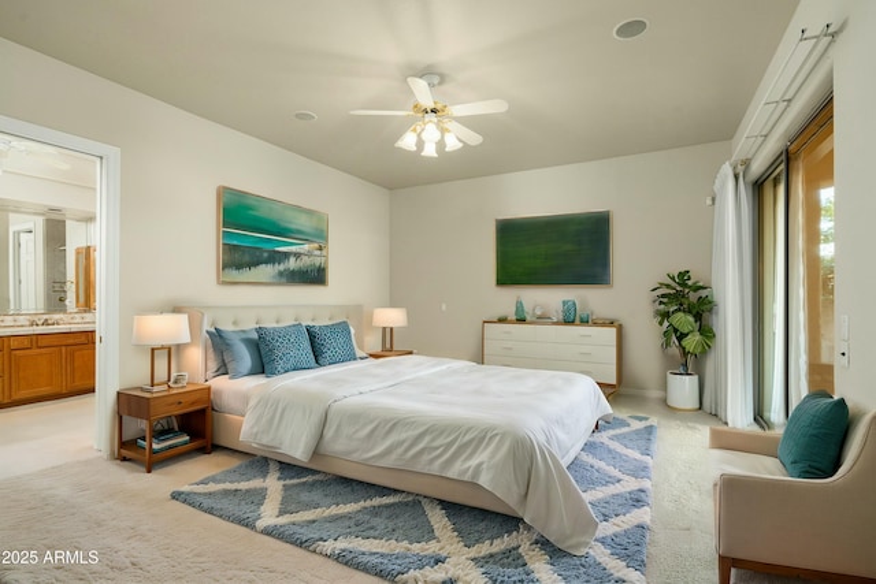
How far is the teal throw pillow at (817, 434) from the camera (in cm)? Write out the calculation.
Opposite edges: (815, 391), (815, 479)
Physical size ≈ 34.7 cm
Size in the image = 479 − 391 = 88 px
Focal length ≈ 450 px
Depth = focal length × physical size / size in the image = 450 × 34.7 / 88 = 177.4 cm
